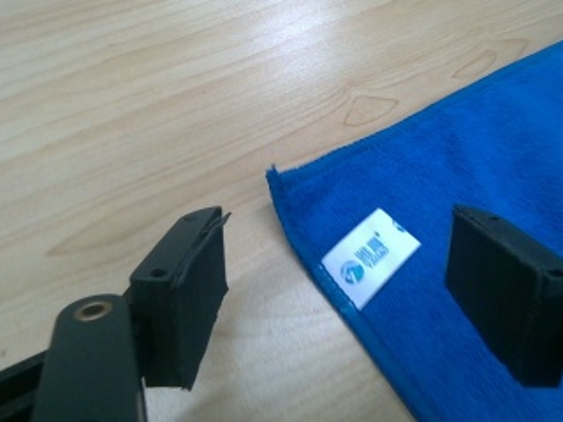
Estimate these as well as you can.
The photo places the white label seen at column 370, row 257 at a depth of 13.9 centimeters.
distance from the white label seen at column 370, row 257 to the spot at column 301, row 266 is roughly 2.5 centimeters
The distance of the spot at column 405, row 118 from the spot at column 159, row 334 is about 14.6 centimeters.
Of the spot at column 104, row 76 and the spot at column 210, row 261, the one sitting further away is the spot at column 104, row 76.
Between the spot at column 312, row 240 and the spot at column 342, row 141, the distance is 5.0 centimeters.
